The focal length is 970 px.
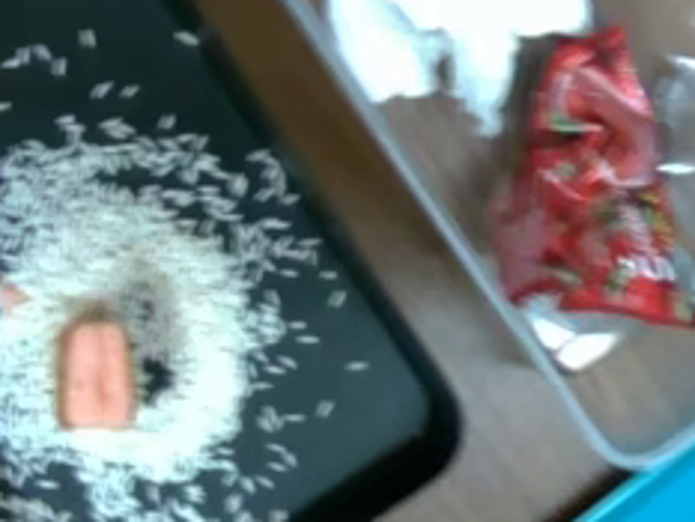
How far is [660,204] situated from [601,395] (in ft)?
0.319

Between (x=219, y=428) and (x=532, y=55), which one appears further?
(x=219, y=428)

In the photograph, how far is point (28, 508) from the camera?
399 mm

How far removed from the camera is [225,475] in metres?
0.399

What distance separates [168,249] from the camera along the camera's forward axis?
1.286 ft

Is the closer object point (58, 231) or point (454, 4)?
point (454, 4)

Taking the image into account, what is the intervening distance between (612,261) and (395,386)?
0.364 ft

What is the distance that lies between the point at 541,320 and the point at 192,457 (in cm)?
14.8

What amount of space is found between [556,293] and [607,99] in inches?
3.16

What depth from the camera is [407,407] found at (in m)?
0.398

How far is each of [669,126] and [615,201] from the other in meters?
0.071

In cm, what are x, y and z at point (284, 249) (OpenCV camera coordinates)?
(-2.2, -0.4, 39.3)

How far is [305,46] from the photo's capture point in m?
0.391

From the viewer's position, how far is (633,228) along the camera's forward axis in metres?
0.336

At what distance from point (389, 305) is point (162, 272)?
0.278ft

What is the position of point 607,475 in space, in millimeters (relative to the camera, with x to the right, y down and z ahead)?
(111, 92, 402)

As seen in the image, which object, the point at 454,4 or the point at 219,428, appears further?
the point at 219,428

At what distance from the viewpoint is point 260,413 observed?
39.7 centimetres

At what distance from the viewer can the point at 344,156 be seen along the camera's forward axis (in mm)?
394

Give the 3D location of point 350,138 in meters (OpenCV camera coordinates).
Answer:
(0.003, -0.047, 0.393)

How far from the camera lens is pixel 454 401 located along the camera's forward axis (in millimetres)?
392
